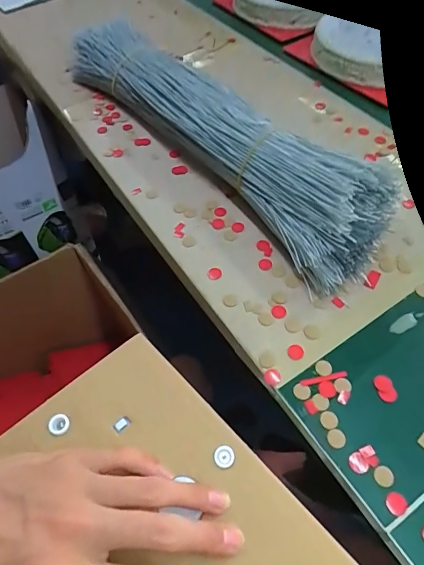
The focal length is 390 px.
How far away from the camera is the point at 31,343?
109.5 cm

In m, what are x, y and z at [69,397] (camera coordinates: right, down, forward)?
(-0.098, 0.079, 0.267)

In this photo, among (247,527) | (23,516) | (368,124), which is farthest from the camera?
(368,124)

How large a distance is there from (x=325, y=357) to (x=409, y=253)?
150 mm

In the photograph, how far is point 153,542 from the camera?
0.192 metres

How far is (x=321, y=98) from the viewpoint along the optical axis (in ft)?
1.780

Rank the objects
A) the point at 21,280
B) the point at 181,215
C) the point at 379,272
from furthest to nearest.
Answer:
the point at 21,280
the point at 181,215
the point at 379,272

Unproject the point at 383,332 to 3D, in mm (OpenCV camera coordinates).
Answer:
(153, 44, 347)

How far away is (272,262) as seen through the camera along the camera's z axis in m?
0.392

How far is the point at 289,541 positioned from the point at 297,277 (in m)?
0.224

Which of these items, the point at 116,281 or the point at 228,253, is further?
the point at 116,281

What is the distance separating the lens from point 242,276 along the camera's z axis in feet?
1.255

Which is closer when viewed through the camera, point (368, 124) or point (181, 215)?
point (181, 215)

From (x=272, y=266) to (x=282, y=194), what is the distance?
7.1 cm

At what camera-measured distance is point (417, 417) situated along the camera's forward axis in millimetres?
305

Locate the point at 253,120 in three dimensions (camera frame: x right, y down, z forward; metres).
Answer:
(0.043, -0.169, 0.403)

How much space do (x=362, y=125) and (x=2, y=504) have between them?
54.2cm

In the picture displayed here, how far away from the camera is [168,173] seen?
468mm

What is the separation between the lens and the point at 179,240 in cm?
41.2

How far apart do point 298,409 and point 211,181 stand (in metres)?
0.279

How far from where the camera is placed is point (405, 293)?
1.203 feet

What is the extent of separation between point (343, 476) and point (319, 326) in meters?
0.122

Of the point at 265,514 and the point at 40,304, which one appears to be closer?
the point at 265,514
